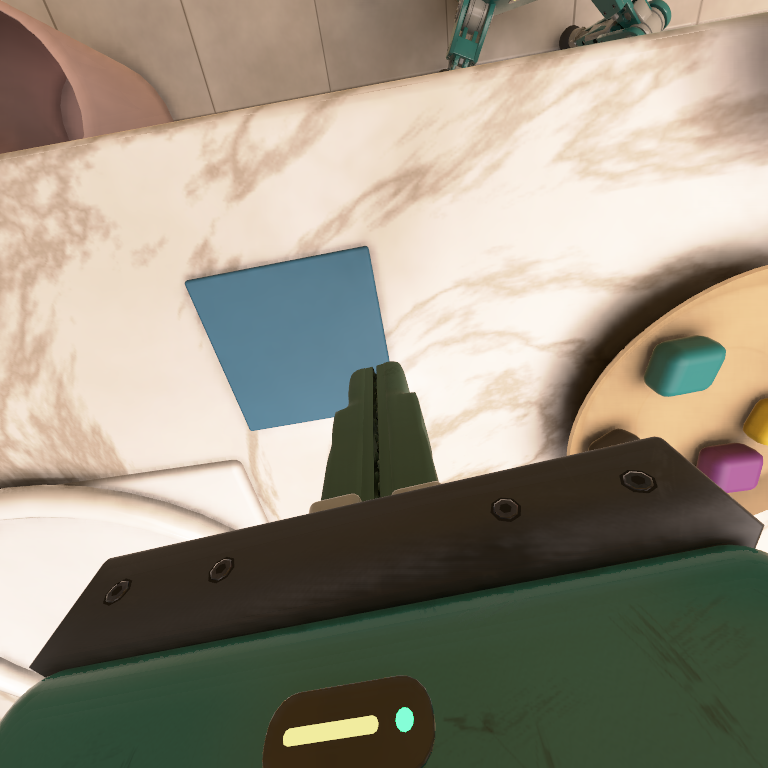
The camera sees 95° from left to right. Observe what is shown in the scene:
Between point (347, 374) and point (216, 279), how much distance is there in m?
0.10

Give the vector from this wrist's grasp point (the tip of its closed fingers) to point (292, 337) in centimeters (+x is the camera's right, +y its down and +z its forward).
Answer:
(-5.7, -3.0, 6.8)

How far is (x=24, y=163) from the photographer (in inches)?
6.95

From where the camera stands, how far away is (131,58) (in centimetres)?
83.3

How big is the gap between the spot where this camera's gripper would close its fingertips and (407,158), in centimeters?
12.2

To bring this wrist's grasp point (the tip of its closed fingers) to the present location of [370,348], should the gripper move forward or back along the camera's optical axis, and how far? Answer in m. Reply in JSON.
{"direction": "forward", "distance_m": 0.073}

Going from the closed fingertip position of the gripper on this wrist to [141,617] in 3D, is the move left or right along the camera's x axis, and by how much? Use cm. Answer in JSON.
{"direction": "left", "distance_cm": 3.9}

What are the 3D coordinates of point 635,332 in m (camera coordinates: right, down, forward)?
(0.168, -0.034, 0.232)

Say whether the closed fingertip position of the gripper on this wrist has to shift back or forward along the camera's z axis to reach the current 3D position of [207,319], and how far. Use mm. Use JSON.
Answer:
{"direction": "forward", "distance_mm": 60}

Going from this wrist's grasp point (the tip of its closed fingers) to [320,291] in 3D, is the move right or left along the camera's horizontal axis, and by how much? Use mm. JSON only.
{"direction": "left", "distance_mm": 36}

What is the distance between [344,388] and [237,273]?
9.6 cm

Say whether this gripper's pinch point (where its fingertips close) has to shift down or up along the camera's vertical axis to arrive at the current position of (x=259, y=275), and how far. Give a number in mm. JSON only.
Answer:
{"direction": "up", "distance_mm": 63}

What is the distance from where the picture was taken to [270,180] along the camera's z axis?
0.602 ft

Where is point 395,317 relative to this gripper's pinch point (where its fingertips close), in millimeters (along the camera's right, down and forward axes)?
(9, -43, 69)

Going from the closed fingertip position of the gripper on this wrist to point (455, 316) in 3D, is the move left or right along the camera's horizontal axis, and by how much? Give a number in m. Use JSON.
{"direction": "right", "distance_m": 0.047}

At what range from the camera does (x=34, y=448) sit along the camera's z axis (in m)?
0.26

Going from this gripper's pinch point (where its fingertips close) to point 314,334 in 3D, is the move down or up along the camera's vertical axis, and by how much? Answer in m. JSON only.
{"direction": "up", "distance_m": 0.032}

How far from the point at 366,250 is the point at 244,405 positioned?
0.13 m

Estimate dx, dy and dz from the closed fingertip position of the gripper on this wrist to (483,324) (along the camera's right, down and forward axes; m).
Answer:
(0.066, -0.039, 0.073)

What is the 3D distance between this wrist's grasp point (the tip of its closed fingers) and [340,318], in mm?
79
